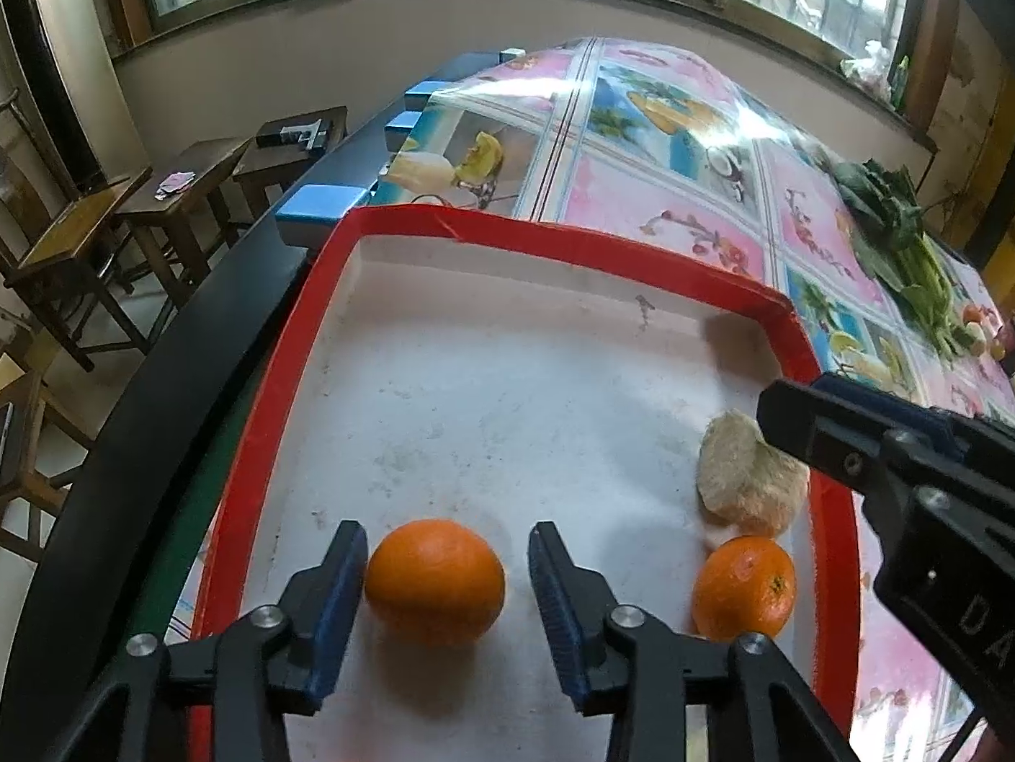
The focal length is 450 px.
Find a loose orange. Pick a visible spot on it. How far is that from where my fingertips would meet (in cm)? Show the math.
Where the fingertips would meet: at (446, 532), depth ≈ 13.1 cm
Loose orange: at (435, 582), depth ≈ 9.4 cm
Forward = object depth − fingertip depth = 9.4 − 13.1 = -3.7 cm
Right of the fingertips ≈ -0.2 cm
Down from the fingertips ≈ 0.2 cm
Total distance = √(forward² + right² + down²) = √((-3.7)² + (-0.2)² + 0.2²) = 3.7 cm
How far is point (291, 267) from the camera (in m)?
0.199
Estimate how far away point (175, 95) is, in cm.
97.5
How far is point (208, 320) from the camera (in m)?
0.189
